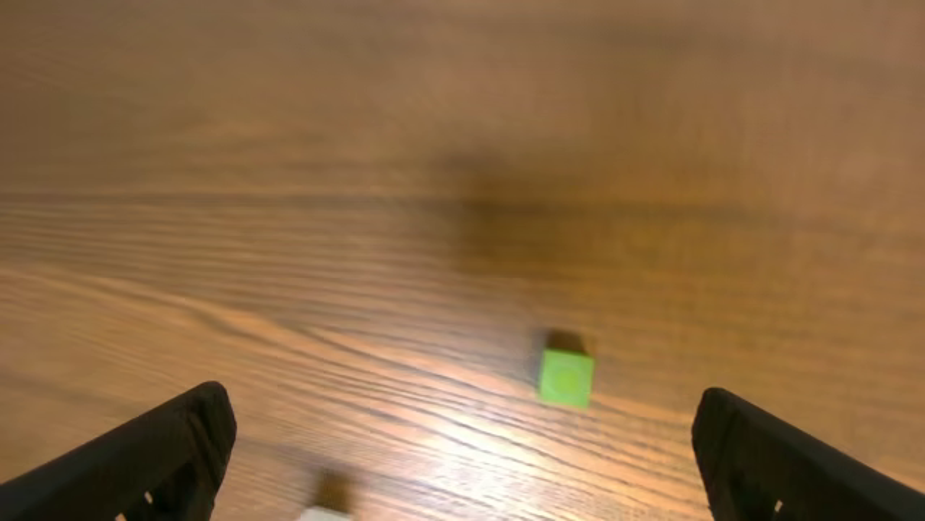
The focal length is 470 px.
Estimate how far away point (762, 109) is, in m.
0.291
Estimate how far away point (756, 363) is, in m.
0.272
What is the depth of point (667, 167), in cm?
29.4
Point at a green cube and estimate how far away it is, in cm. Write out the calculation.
Position in the image: (567, 375)
Edge pixels: (562, 405), (570, 352)
Size in pixels = sqrt((570 - 562)^2 + (405 - 352)^2) = 54 px
Real size ≈ 2.9 cm
Depth = focal length * real size / size in pixels = 470 * 2.9 / 54 = 25.2 cm
